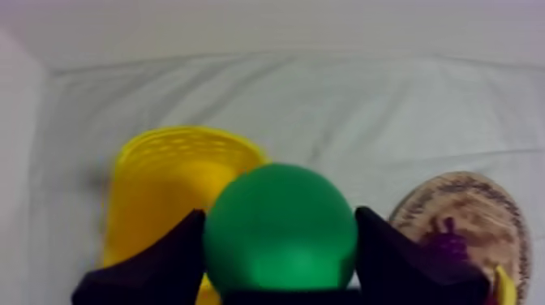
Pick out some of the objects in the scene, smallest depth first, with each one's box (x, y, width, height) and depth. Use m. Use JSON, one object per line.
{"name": "yellow plastic basket", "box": [103, 127, 163, 177], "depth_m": 0.434}
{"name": "round wooden board", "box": [390, 172, 140, 133], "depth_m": 0.436}

